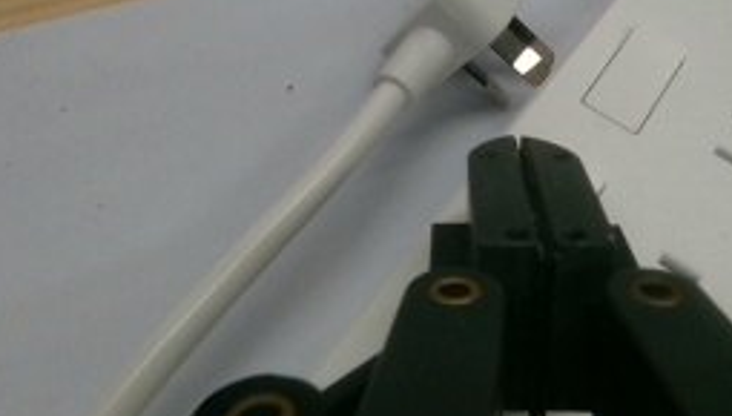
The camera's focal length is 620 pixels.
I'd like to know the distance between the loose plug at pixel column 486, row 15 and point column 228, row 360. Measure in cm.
8.7
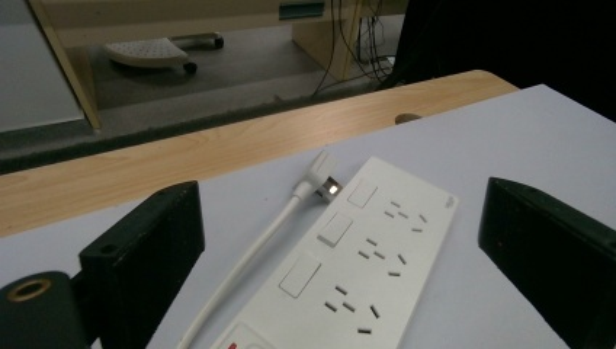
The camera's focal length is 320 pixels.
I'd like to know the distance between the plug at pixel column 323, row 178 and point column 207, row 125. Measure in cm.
121.5
